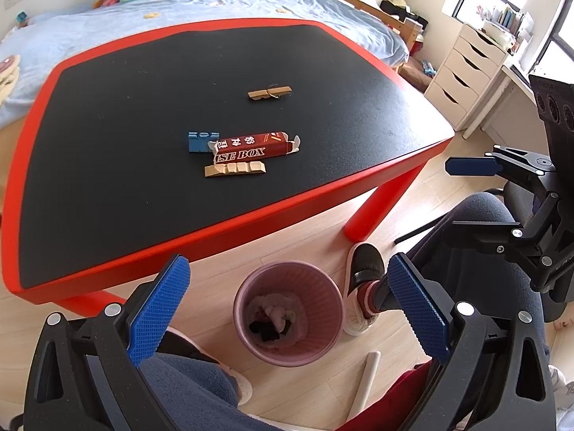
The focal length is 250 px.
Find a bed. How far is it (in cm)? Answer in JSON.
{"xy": [205, 11], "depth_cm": 68.6}
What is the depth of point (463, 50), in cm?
104.8
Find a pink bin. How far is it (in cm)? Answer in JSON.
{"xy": [289, 312], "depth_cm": 56.9}
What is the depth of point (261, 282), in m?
0.510
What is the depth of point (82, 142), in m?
0.218
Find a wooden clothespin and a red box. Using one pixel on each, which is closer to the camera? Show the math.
Wooden clothespin: at (269, 94), depth ≈ 31.0 cm
Red box: at (252, 147), depth ≈ 24.1 cm
Comparison: 24.1 < 31.0
Closer: red box
